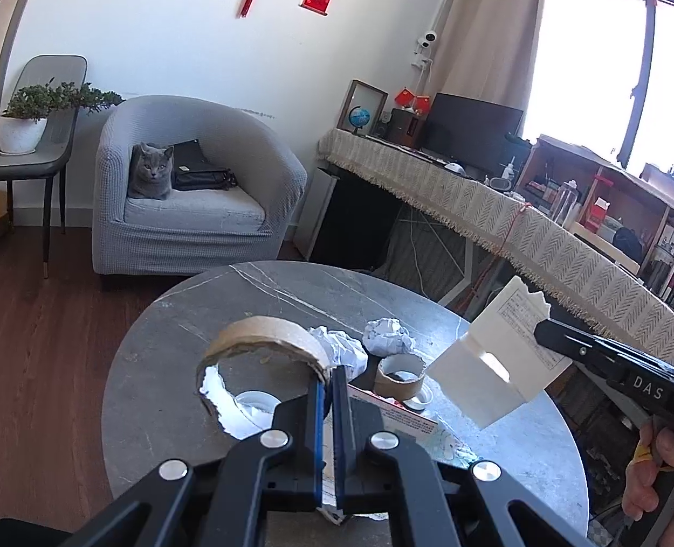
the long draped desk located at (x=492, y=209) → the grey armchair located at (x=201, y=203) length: 36 inches
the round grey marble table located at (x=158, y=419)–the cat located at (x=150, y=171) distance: 33 inches
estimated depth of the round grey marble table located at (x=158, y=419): 7 inches
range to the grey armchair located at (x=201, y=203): 39 inches
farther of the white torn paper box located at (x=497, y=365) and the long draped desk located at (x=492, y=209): The long draped desk
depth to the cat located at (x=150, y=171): 32 inches
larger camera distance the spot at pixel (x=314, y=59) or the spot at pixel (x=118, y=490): The spot at pixel (x=314, y=59)
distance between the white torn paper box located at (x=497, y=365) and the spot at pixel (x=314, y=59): 67 inches
